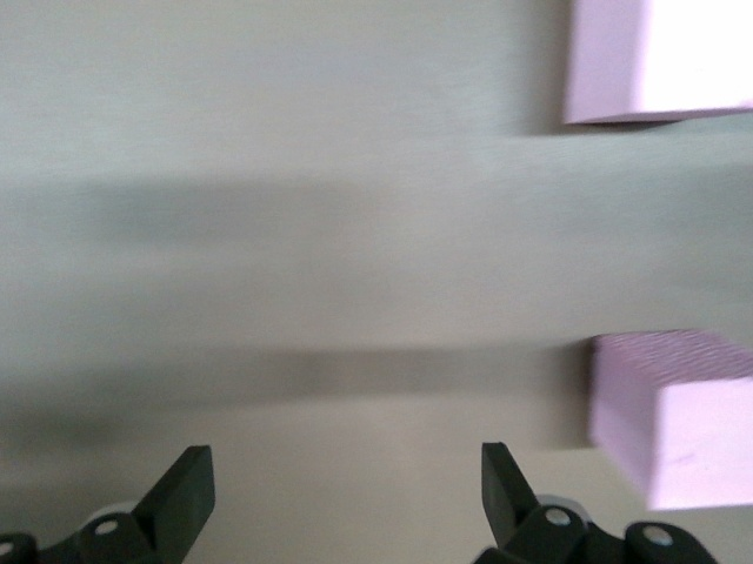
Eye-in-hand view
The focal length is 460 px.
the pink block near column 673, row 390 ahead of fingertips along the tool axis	28 millimetres
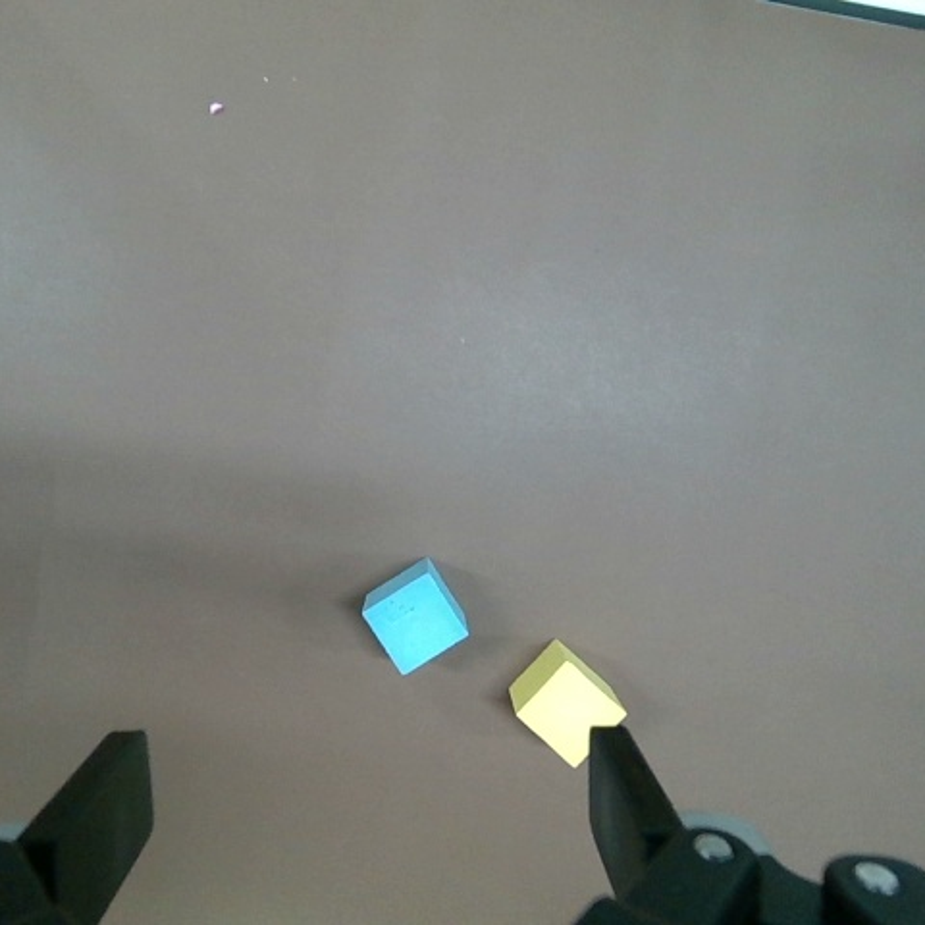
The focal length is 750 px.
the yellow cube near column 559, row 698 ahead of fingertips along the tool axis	385 millimetres
